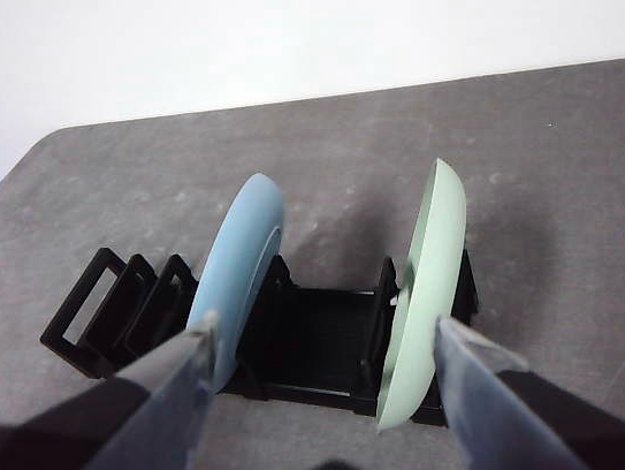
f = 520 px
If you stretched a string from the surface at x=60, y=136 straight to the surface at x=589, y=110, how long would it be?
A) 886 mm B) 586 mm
A

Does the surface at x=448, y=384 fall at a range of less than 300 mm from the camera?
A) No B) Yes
B

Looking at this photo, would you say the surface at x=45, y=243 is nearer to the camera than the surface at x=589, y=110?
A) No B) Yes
A

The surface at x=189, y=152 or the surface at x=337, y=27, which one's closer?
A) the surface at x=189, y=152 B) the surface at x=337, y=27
B

